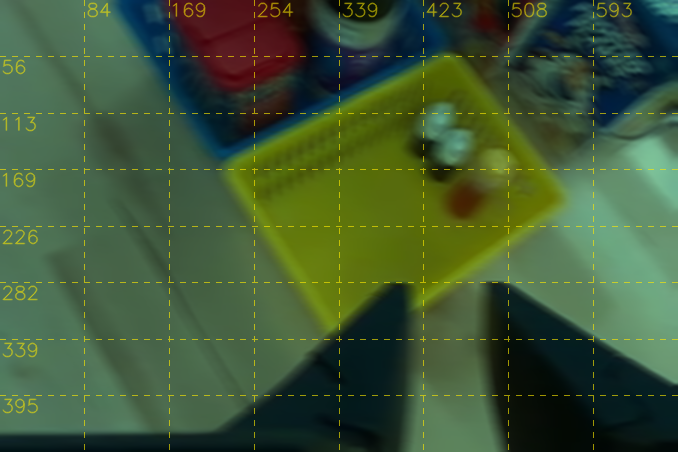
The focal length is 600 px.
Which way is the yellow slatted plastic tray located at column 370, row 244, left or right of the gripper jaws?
Left.

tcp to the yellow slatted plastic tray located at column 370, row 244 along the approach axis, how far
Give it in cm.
22.9 centimetres.

